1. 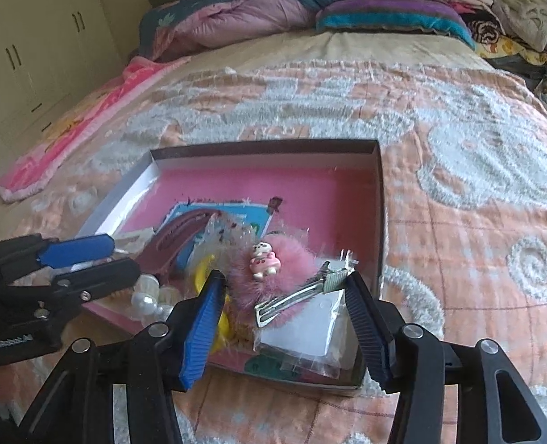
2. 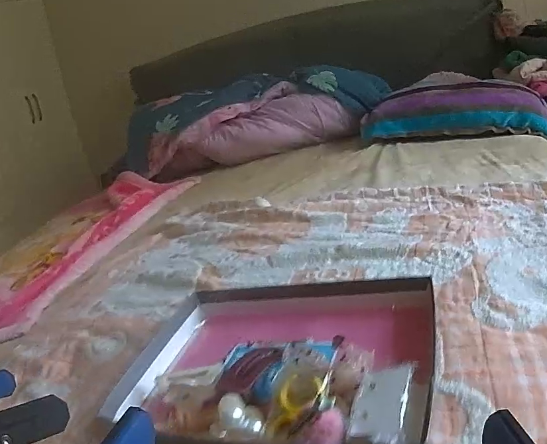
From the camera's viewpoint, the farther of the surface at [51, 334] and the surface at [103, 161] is the surface at [103, 161].
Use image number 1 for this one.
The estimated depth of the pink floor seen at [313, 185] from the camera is 27.3 centimeters.
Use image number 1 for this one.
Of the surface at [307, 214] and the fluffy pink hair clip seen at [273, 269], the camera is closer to the fluffy pink hair clip seen at [273, 269].
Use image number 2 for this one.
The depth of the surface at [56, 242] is 117.8 centimeters.
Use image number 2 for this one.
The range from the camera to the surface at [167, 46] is 242.4 centimeters.
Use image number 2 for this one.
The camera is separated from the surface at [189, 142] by 143.9 centimeters.
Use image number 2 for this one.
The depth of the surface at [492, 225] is 56.3 centimeters.
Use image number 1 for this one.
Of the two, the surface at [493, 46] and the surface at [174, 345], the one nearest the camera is the surface at [174, 345].
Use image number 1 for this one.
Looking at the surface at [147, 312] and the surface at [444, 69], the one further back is the surface at [444, 69].
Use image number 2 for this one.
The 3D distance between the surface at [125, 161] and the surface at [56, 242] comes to 63.6 centimeters.
